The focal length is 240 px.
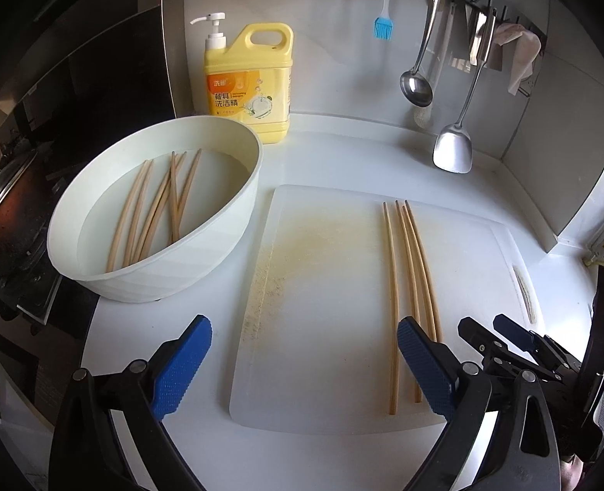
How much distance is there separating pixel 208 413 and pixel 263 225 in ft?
0.671

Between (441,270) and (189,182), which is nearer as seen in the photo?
(441,270)

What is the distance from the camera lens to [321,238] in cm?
25.2

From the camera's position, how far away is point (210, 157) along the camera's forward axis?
0.321 metres

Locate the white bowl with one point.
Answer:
(250, 178)

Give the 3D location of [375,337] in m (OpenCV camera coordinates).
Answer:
(0.063, 0.080, 0.188)

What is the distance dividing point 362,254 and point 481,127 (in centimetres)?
47.5

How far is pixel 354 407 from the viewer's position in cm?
15.1

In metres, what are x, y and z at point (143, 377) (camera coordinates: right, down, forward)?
(-0.053, 0.043, 0.057)

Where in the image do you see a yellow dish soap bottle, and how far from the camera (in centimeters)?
(249,89), 30.5 centimeters

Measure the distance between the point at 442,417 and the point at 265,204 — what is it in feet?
0.999

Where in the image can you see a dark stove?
(39,301)

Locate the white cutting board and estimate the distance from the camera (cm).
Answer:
(324, 264), 23.3 cm

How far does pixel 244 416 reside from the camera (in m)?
0.144

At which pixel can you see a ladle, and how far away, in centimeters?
[416, 85], 29.6 centimeters

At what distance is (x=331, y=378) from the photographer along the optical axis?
0.545 ft

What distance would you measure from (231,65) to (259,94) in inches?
2.65

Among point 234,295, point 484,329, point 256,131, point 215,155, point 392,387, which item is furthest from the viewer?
point 256,131

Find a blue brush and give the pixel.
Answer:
(382, 28)

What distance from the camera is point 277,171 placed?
1.122ft

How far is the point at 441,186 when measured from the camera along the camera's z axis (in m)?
0.359

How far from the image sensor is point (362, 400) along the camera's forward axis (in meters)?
0.155

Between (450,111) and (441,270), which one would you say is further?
(450,111)
